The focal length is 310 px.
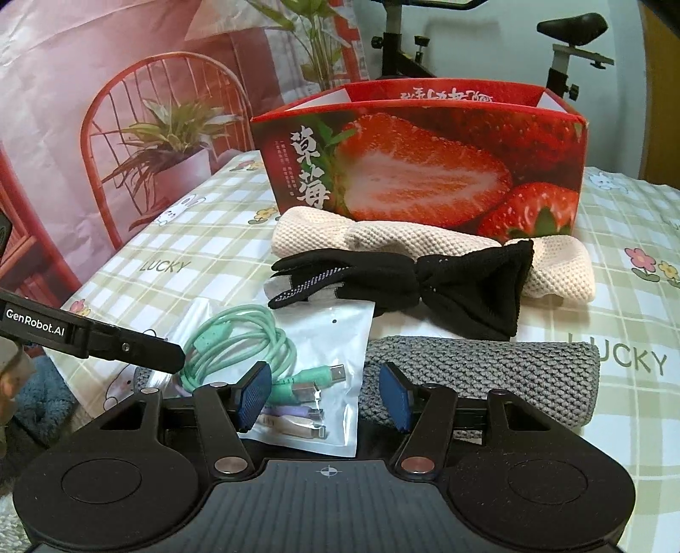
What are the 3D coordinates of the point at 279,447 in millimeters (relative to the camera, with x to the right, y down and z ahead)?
(-23, 76, 149)

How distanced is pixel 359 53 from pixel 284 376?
1083 millimetres

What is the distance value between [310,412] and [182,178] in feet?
2.066

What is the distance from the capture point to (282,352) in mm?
186

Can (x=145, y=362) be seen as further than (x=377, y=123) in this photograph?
No

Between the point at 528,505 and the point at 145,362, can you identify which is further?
the point at 145,362

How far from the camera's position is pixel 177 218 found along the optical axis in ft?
1.560

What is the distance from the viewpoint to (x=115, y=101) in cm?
42.5

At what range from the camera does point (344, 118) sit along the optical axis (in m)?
0.239

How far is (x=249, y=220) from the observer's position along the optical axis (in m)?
0.399

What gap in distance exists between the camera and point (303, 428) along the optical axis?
146mm

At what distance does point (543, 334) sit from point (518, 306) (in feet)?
0.102

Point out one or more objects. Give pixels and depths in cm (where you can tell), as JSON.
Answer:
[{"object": "red chair", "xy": [89, 159], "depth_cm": 43.4}, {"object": "red strawberry box", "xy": [425, 170], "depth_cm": 23.8}, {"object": "coiled green cable", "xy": [238, 340]}, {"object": "cream knit cloth", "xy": [557, 268], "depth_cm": 17.2}]

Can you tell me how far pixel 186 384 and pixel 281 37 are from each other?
0.862 m

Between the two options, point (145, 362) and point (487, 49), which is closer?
point (145, 362)

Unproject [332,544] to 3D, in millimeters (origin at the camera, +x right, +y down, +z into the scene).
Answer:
(1, 37, 37)

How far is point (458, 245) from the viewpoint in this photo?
0.695 feet

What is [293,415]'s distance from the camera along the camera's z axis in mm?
154
